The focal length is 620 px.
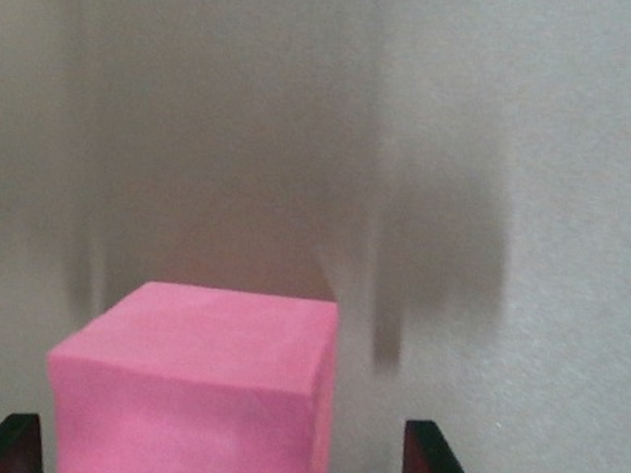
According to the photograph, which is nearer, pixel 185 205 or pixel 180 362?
pixel 180 362

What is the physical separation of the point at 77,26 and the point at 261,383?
0.395ft

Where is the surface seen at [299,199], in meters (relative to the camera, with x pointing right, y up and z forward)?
(-0.005, 0.011, 0.177)

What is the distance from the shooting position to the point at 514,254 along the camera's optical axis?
172mm

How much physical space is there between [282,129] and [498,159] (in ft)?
0.193

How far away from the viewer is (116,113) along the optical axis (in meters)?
0.179

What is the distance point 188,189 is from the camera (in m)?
0.181

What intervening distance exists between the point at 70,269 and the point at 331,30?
0.109 metres

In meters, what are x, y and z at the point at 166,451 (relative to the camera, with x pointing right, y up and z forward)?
(-0.032, -0.046, 0.130)

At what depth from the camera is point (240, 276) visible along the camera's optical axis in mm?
184

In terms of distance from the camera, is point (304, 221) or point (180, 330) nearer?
point (180, 330)

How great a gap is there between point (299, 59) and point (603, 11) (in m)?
0.077

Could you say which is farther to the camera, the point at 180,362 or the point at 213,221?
the point at 213,221

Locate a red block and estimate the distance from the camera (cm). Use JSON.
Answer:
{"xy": [193, 443], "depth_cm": 12.9}

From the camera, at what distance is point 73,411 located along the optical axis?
0.131 m

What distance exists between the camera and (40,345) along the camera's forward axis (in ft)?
0.653

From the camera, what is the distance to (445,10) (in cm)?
16.1

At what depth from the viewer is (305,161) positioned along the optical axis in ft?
0.572
